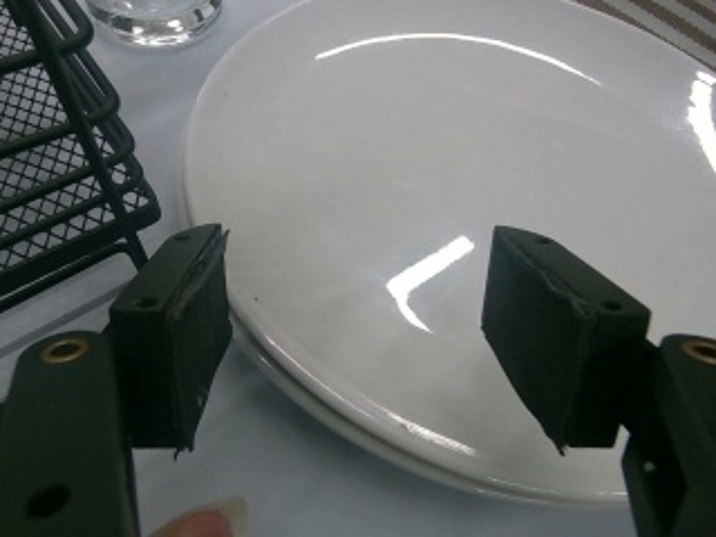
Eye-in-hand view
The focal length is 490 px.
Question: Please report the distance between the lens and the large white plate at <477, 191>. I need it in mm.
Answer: Maybe 172 millimeters.

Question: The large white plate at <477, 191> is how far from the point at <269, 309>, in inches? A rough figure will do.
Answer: Close to 3 inches.

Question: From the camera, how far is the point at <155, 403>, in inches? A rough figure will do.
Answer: That's 3 inches.

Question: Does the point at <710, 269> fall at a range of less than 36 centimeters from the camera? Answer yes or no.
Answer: yes

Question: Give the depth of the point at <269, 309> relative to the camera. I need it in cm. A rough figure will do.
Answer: I'd say 13 centimeters.

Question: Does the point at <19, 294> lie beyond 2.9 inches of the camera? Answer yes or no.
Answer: yes

